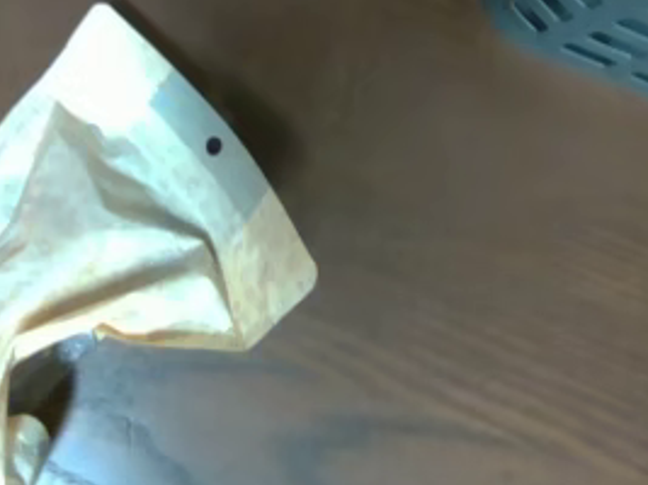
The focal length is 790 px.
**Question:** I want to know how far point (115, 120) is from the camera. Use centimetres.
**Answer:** Close to 32.1 centimetres.

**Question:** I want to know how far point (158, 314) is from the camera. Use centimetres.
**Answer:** Close to 29.0 centimetres.

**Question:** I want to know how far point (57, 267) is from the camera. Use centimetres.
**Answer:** Close to 28.9 centimetres.

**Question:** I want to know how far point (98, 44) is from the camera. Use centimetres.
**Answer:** Close to 31.8 centimetres.

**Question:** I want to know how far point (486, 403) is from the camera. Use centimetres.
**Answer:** Close to 36.6 centimetres.

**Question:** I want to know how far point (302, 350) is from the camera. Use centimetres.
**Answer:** Close to 35.1 centimetres.

